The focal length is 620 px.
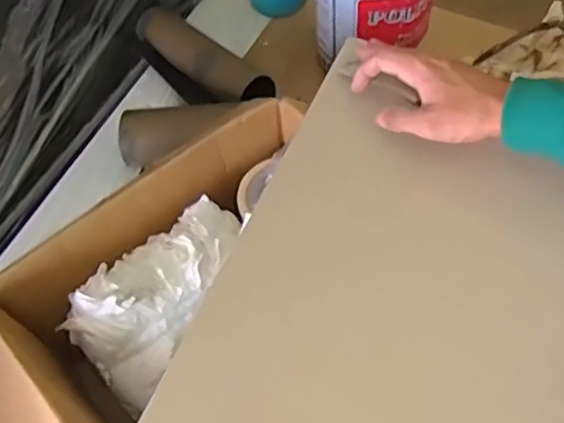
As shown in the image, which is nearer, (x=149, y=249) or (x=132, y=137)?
(x=149, y=249)

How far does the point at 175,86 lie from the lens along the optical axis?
3.041 feet

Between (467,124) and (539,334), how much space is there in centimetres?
25.6

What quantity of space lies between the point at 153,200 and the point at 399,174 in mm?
256

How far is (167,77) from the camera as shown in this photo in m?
0.93

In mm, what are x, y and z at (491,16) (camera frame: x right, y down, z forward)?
(780, -727, 2306)

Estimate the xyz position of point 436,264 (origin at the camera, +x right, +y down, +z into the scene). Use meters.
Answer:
(0.166, 0.057, 0.659)

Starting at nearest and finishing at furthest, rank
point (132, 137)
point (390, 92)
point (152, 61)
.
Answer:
point (390, 92) → point (132, 137) → point (152, 61)

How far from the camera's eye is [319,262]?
66.5 cm

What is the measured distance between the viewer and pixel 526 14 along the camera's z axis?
2.31 m

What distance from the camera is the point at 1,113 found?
2.544ft

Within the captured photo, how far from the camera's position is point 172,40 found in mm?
923

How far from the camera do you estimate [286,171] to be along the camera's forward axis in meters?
0.66

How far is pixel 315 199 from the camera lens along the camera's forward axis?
664 millimetres

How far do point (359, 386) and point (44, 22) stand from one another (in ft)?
1.82

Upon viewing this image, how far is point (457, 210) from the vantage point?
0.65 meters

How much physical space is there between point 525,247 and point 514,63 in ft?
1.12

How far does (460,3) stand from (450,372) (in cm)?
195.0

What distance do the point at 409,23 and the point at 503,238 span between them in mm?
334

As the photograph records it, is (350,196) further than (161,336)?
Yes

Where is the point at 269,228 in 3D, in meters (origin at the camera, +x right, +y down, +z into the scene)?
(-0.013, 0.018, 0.655)

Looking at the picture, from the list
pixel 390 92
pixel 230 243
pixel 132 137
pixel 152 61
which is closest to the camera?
pixel 390 92

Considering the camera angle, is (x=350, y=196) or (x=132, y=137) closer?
(x=350, y=196)
